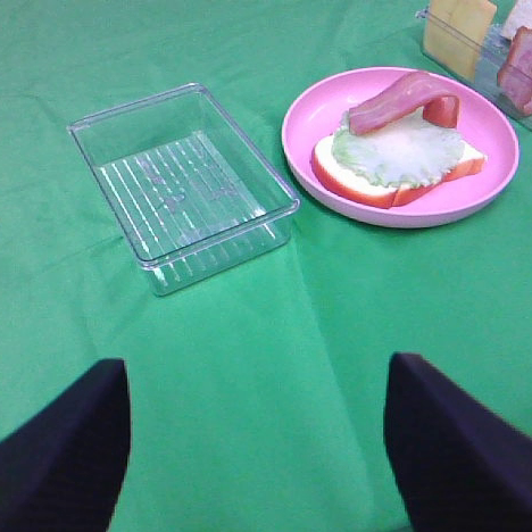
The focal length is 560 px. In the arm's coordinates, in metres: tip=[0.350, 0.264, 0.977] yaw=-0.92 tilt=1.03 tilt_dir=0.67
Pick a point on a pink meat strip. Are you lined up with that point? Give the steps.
Pink meat strip: at (414, 90)
Spot straight below the gripper: below the picture
Gap right in the picture: about 0.144 m
Gap up in the picture: about 0.376 m
Picture right, in the arm's axes = (cos(yaw), sin(yaw)) = (cos(-0.92), sin(-0.92)) = (0.606, -0.796)
Picture up, in the arm's axes = (-sin(yaw), cos(yaw)) = (0.796, 0.606)
Move = gap right * picture right + gap up * picture up = 0.144 * (0.606, -0.796) + 0.376 * (0.796, 0.606) = (0.387, 0.113) m
Target = tip + move = (0.350, 0.264) + (0.387, 0.113) = (0.737, 0.377) m
Length of the move = sqrt(0.387^2 + 0.113^2) = 0.403 m
Lined up (within 0.02 m)? 0.403 >= 0.02, so no
